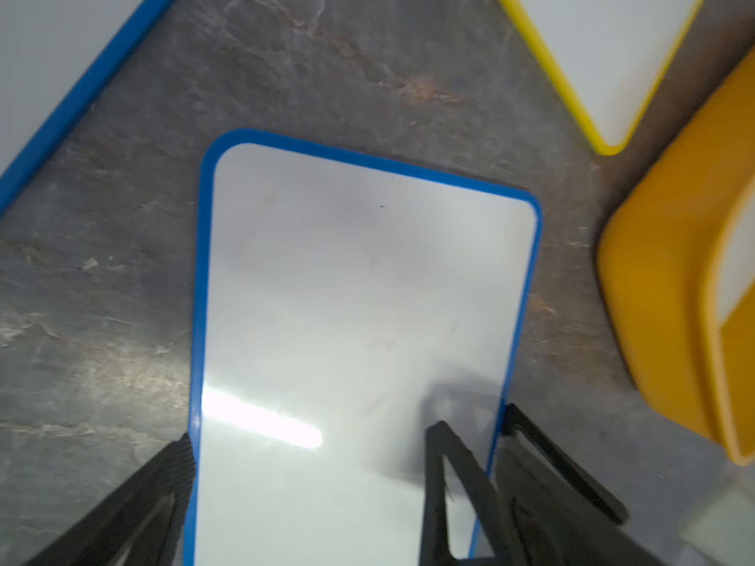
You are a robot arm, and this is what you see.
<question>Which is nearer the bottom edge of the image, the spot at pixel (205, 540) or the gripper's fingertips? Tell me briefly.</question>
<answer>The spot at pixel (205, 540) is closer to the bottom edge than the gripper's fingertips.</answer>
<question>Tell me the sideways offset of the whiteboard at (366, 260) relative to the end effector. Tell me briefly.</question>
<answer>Something like 18 mm right.</answer>
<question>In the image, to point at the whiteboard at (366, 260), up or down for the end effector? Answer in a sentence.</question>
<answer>Go up to aim at the whiteboard at (366, 260).</answer>
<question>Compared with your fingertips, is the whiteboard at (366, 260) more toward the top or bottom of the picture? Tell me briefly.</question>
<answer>The whiteboard at (366, 260) is nearer the top of the picture than the fingertips.</answer>
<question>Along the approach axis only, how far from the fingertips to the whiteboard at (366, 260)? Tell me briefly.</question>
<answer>Roughly 97 mm.</answer>
